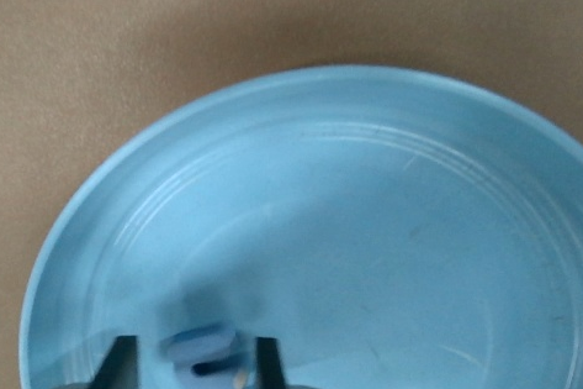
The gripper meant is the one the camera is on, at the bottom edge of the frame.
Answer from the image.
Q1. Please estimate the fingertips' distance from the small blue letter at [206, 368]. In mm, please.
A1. Roughly 6mm

